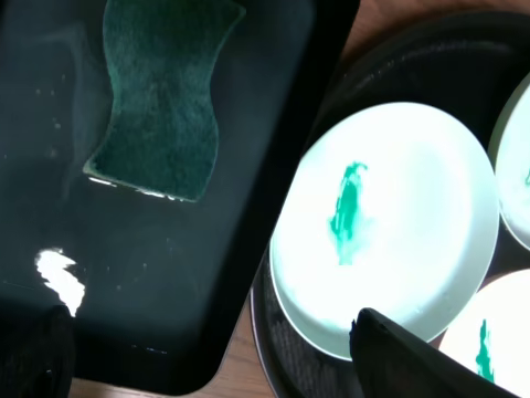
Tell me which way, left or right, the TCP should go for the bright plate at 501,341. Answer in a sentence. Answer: From the hand's current position, the bright plate at 501,341 is to the right.
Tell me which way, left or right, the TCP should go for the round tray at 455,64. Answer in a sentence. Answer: From the hand's current position, the round tray at 455,64 is to the right.
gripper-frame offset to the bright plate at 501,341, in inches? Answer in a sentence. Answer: The hand-frame displacement from the fingertips to the bright plate at 501,341 is 9.8 in to the right, 6.7 in down and 5.9 in forward.
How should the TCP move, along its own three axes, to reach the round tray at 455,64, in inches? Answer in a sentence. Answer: In the end effector's own frame, reaching the round tray at 455,64 takes a move of 7.0 in to the right, 1.8 in up and 8.1 in forward.
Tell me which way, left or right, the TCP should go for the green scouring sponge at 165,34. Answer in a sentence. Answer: From the hand's current position, the green scouring sponge at 165,34 is to the left.
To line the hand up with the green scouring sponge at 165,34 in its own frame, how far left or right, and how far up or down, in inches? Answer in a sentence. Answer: The in-plane displacement from the gripper axis to the green scouring sponge at 165,34 amounts to 1.0 in to the left and 2.7 in up.
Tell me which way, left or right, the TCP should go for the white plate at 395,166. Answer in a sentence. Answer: From the hand's current position, the white plate at 395,166 is to the right.
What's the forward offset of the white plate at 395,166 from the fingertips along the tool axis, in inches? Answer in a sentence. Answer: Ignoring sideways offset, the white plate at 395,166 is ahead of the fingertips along the gripper's pointing direction by 6.9 in.
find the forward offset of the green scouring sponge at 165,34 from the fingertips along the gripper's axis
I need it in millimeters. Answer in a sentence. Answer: The gripper's remaining advance to be level with the green scouring sponge at 165,34 is 137 mm.
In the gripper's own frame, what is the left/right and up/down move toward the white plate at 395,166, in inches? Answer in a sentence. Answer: To line the gripper up with the white plate at 395,166 in its own frame, it should move 5.2 in to the right and 0.8 in down.
